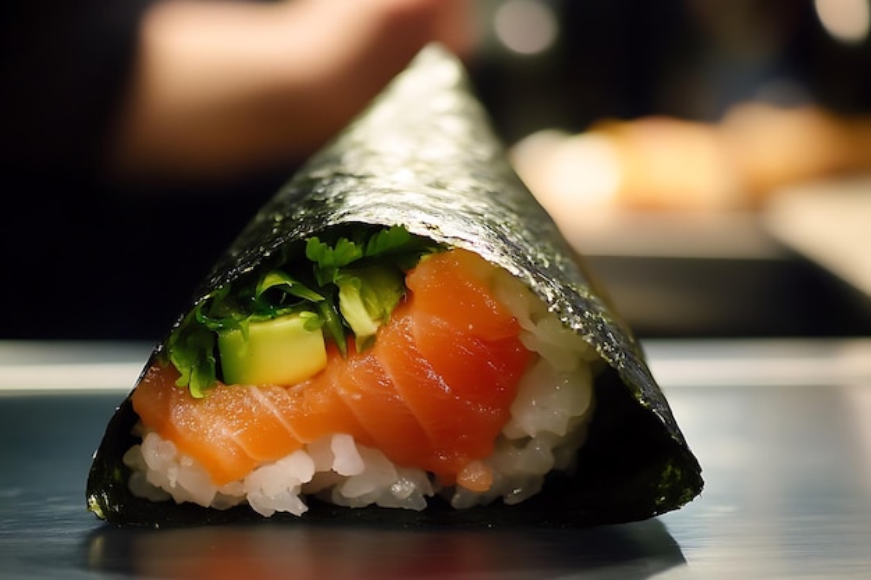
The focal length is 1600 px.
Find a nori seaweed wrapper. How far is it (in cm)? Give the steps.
Pixel: (475, 213)
Endpoints: (295, 175), (692, 497)
Size in pixels = sqrt((692 - 295)^2 + (497 - 175)^2) = 511 px
Actual size ≈ 6.4 cm
Distance from the camera = focal length * actual size / size in pixels = 1600 * 6.4 / 511 = 20.0 cm
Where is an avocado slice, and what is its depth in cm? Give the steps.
Pixel: (273, 351)
Endpoints: (221, 358), (324, 345)
Size in pixels = sqrt((324 - 221)^2 + (358 - 345)^2) = 104 px
Actual size ≈ 1.3 cm
Distance from the camera = focal length * actual size / size in pixels = 1600 * 1.3 / 104 = 20.0 cm
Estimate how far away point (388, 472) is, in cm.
19.7
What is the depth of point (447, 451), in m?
0.198
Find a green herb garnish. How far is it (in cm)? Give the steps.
Pixel: (304, 291)
Endpoints: (170, 352), (437, 246)
Size in pixels = sqrt((437 - 170)^2 + (352 - 246)^2) = 287 px
Actual size ≈ 3.5 cm
Distance from the camera = focal length * actual size / size in pixels = 1600 * 3.5 / 287 = 19.5 cm
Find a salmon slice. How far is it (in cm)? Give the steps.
Pixel: (369, 390)
Endpoints: (163, 437), (522, 345)
Size in pixels = sqrt((522 - 163)^2 + (437 - 345)^2) = 371 px
Actual size ≈ 4.5 cm
Distance from the camera = focal length * actual size / size in pixels = 1600 * 4.5 / 371 = 19.4 cm
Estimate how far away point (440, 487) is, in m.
0.201
